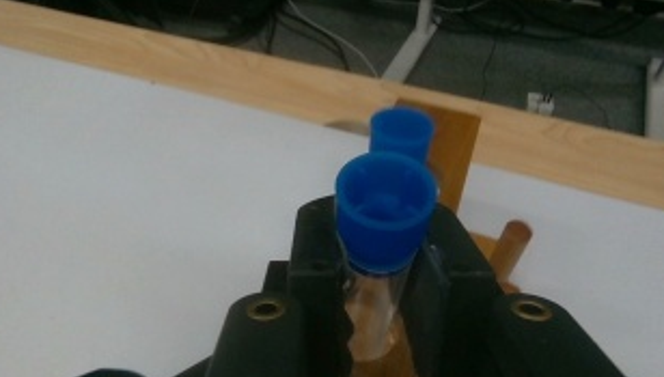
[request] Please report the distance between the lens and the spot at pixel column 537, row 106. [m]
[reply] 1.404 m.
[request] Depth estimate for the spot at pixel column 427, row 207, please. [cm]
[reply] 7.9 cm.
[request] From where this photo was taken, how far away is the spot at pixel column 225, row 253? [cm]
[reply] 24.6 cm.
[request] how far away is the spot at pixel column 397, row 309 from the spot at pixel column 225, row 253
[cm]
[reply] 16.7 cm.
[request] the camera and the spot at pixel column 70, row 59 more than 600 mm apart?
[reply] No.
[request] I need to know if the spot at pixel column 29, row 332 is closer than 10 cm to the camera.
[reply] No.
